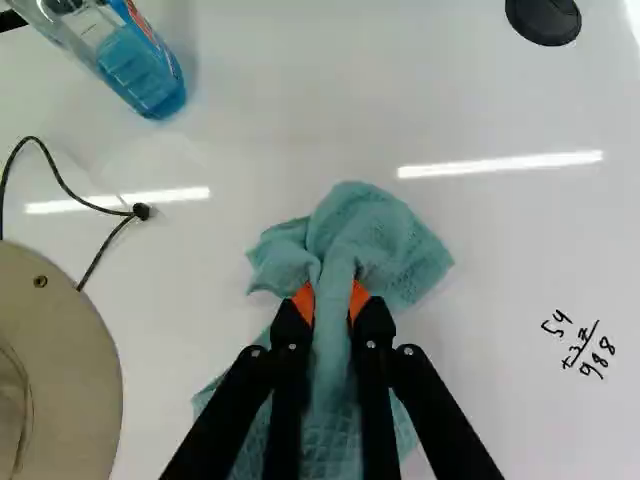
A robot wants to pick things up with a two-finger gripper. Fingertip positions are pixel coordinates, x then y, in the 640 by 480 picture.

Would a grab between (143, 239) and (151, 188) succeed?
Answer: Yes

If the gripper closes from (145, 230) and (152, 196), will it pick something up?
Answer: Yes

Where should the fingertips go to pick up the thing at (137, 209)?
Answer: [[140, 232], [153, 194]]

